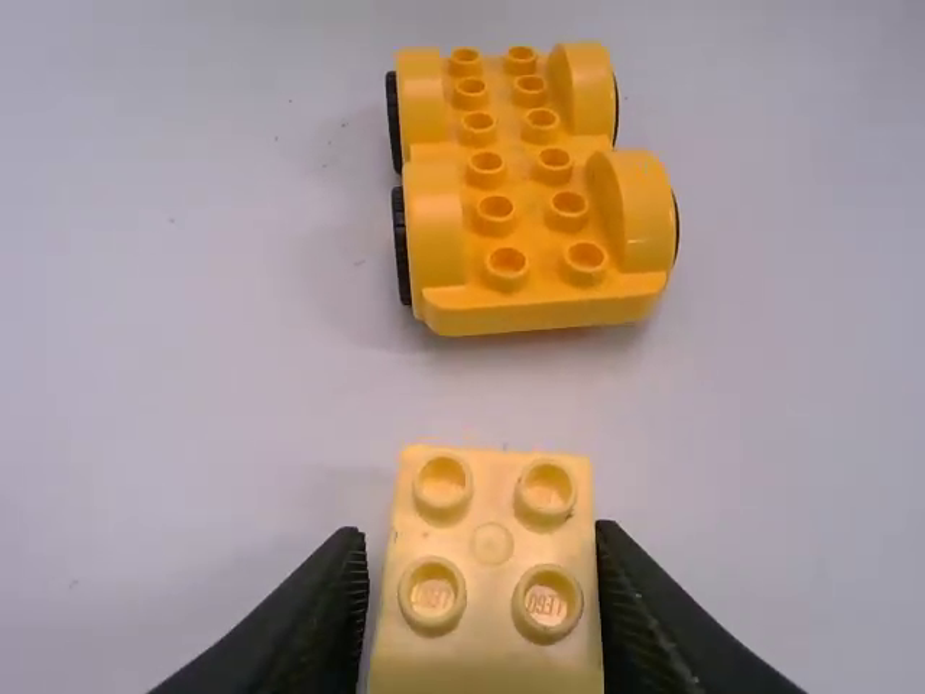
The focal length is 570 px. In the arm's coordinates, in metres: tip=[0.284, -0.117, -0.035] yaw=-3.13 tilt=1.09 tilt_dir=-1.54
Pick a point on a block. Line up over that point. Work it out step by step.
Block: pixel (489, 610)
Where the gripper would land: (477, 557)
Gap right in the image ~ 0.002 m
Gap up in the image ~ -0.011 m
Image right, in the arm's axes = (cos(yaw), sin(yaw)) = (cos(-3.13), sin(-3.13)) = (-1.000, -0.012)
Image up, in the arm's axes = (-sin(yaw), cos(yaw)) = (0.012, -1.000)
Move = gap right * image right + gap up * image up = 0.002 * (-1.000, -0.012) + (-0.011) * (0.012, -1.000) = (-0.002, 0.011) m
Target = tip + move = (0.284, -0.117) + (-0.002, 0.011) = (0.282, -0.106) m
Length of the move = sqrt((-0.002)**2 + 0.011**2) = 0.011 m
Lined up before the move (within 0.02 m)? 0.011 < 0.02, so yes
